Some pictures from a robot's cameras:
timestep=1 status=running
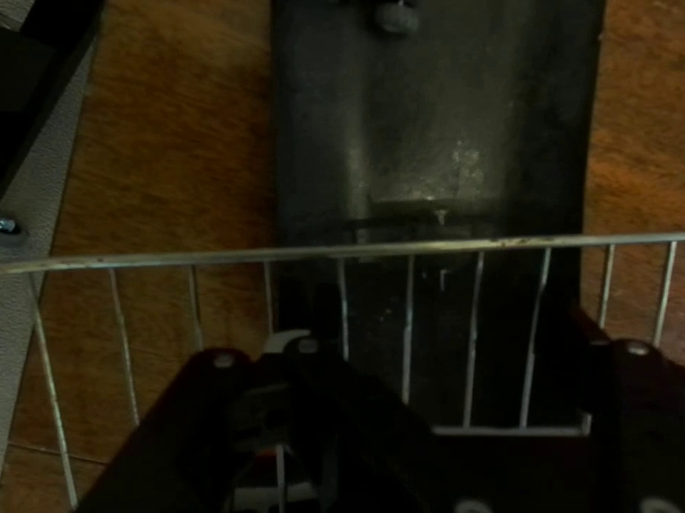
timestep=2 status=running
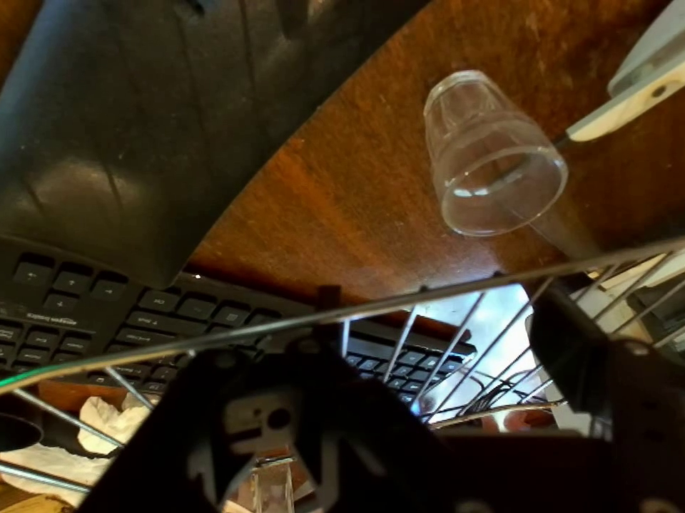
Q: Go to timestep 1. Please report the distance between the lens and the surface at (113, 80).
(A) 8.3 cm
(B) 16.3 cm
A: (B) 16.3 cm
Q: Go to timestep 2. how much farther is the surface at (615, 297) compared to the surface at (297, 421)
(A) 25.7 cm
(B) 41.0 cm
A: (A) 25.7 cm
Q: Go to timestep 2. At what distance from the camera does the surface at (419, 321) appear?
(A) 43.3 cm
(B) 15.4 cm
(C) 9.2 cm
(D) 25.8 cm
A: (A) 43.3 cm
